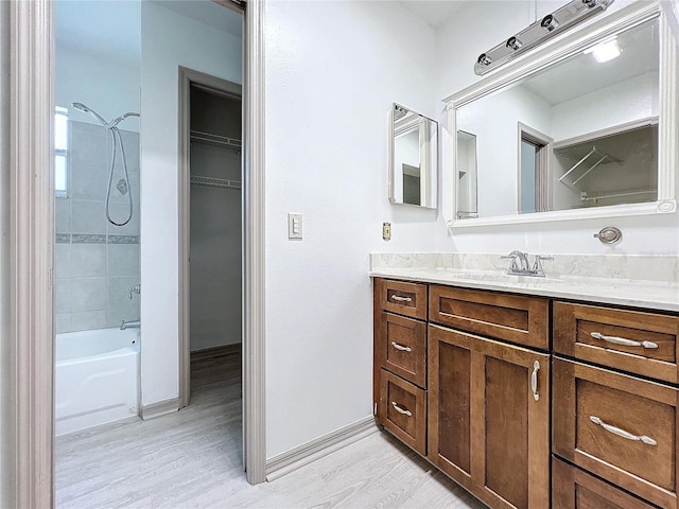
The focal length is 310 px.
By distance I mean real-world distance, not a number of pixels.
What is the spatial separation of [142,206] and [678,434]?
2495 mm

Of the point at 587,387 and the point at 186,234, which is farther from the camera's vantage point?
the point at 186,234

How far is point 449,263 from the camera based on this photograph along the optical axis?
2039 mm

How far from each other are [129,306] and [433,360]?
250cm

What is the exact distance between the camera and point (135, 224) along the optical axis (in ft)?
8.63

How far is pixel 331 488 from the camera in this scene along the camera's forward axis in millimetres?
1322

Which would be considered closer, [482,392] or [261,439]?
[482,392]

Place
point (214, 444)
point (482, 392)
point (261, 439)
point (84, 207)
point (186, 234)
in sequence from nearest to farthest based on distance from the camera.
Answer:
point (482, 392), point (261, 439), point (214, 444), point (186, 234), point (84, 207)

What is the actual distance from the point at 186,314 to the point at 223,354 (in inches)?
46.2

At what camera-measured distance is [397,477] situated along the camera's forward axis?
4.54ft

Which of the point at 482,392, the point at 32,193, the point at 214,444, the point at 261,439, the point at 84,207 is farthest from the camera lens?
the point at 84,207

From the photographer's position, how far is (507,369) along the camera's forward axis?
3.56ft

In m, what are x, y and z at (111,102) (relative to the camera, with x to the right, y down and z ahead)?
(-1.91, -1.28, 2.57)

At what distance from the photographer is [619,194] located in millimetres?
1341

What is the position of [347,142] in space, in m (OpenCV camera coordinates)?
(0.04, -0.62, 1.68)

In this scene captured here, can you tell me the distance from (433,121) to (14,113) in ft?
6.60

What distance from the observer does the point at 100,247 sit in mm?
2492

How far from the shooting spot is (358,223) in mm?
1714

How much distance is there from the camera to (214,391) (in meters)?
2.24

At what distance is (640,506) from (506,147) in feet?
5.31

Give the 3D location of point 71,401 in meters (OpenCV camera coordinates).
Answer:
(-1.53, 0.84, 1.74)

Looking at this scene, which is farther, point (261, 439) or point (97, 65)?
point (97, 65)

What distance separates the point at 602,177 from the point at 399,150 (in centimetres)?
100
